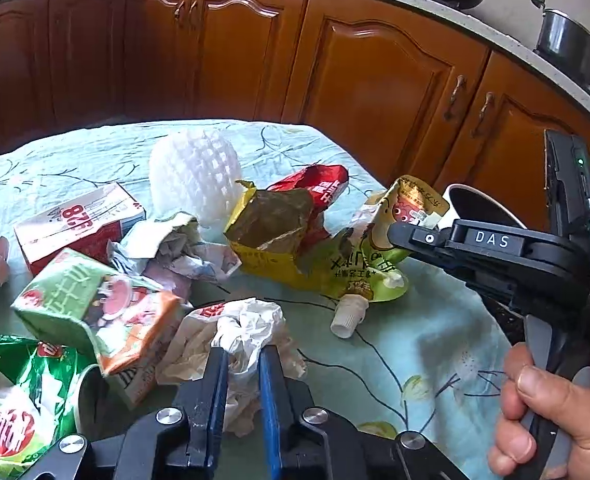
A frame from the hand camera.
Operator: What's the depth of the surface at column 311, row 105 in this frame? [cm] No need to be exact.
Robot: 83 cm
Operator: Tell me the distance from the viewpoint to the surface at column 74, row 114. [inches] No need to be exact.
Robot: 44 in
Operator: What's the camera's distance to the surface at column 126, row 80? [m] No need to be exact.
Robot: 1.22 m
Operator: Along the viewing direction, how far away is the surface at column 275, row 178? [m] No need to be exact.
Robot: 0.33 m
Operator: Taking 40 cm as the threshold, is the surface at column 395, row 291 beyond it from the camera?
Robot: no
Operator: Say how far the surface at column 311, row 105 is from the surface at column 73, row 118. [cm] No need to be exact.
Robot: 108 cm
